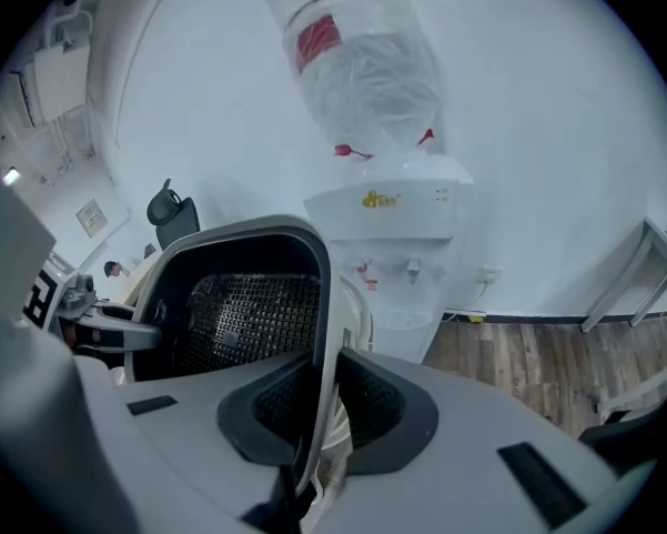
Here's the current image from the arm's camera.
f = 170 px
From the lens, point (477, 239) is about 19 in away.
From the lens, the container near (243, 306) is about 6 in away.
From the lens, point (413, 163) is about 11 in away.
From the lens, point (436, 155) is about 11 in away.
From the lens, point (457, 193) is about 8 in away.
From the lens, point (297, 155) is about 21 in away.
